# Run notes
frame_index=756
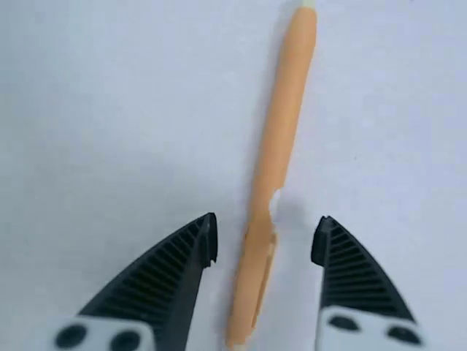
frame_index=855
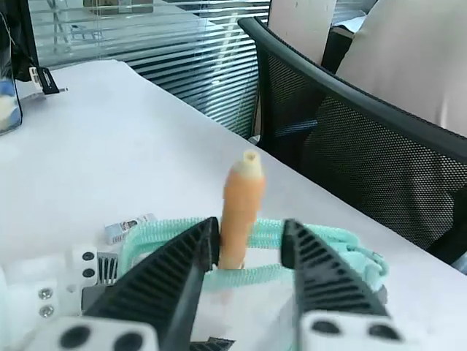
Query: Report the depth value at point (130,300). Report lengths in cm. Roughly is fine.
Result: approx. 9 cm
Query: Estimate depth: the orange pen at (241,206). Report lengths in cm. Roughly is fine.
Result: approx. 13 cm
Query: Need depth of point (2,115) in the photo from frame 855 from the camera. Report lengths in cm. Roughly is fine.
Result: approx. 42 cm
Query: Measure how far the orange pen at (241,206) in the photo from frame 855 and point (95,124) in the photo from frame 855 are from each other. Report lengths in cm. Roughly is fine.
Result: approx. 46 cm
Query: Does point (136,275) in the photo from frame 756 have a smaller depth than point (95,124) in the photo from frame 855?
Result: yes
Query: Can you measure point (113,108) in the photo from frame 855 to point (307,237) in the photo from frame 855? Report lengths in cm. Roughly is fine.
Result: approx. 52 cm
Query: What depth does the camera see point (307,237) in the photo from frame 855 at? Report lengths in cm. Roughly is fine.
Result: approx. 12 cm
